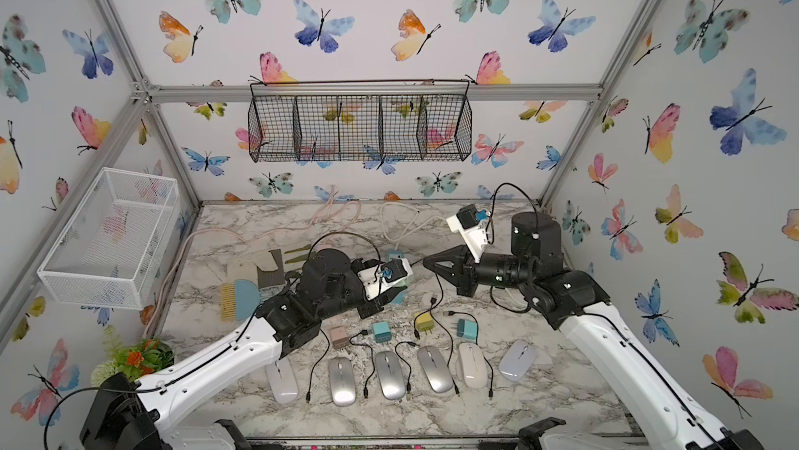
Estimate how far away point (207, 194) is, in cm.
125.3
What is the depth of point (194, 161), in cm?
114.3
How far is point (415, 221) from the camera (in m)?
1.18
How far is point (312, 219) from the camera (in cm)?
118.6
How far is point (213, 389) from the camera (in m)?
0.47
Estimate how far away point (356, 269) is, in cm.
65.9
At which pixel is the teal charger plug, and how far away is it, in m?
(382, 331), 0.926 m
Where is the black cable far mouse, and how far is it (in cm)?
(431, 301), 99.7 cm
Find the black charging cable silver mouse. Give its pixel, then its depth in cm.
(365, 391), 85.0 cm
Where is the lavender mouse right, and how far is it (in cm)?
(517, 360), 87.9 cm
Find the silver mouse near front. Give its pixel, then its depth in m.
(342, 371), 0.860 m
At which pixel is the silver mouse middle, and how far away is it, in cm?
(392, 379), 85.6 cm
